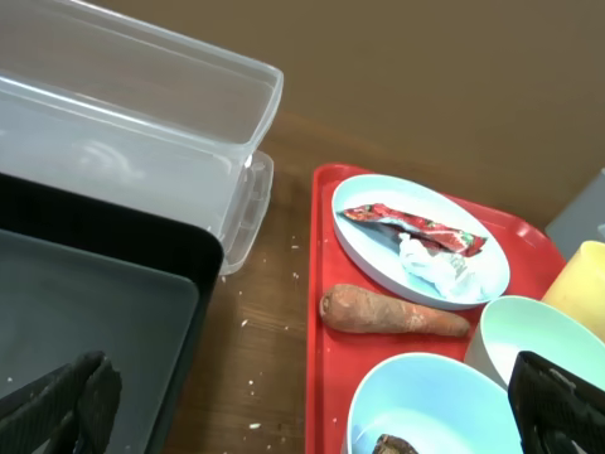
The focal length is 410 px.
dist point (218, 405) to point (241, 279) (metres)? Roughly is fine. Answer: 0.10
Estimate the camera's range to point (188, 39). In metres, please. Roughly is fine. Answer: 0.38
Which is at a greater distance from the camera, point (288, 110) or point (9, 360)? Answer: point (288, 110)
